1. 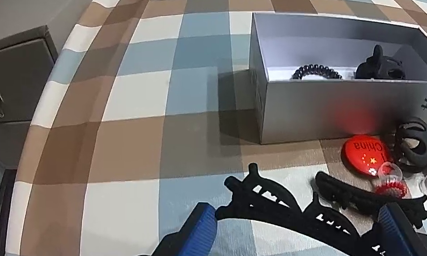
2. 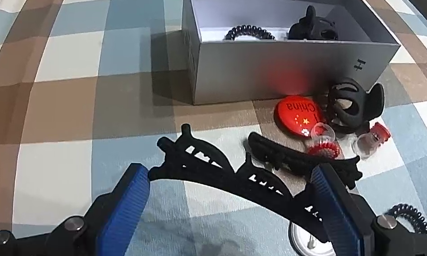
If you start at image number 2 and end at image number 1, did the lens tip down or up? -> Up
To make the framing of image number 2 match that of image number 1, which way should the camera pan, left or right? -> Left
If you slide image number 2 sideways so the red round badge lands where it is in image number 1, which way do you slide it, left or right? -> Right
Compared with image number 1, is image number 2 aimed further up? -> No
